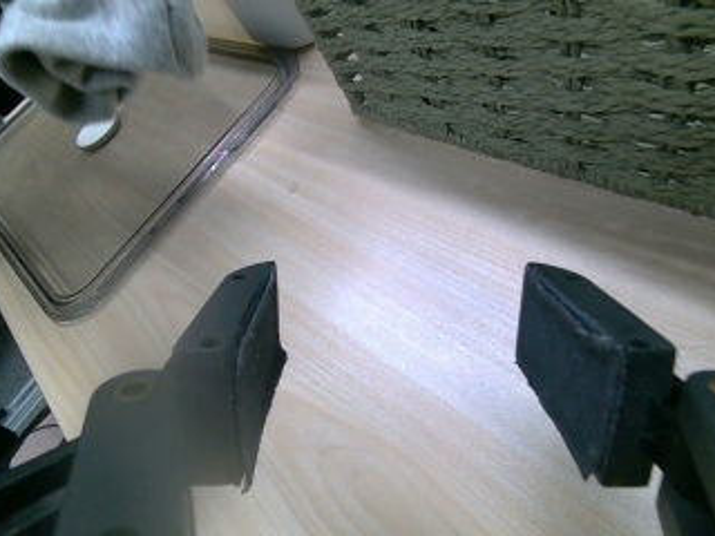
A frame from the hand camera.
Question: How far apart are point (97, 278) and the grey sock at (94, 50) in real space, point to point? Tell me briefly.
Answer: Just about 128 mm.

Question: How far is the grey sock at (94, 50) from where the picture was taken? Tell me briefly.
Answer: The depth is 166 mm.

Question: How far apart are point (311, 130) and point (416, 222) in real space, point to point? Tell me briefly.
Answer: I get 93 mm.

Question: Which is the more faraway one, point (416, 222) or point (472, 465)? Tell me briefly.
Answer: point (416, 222)

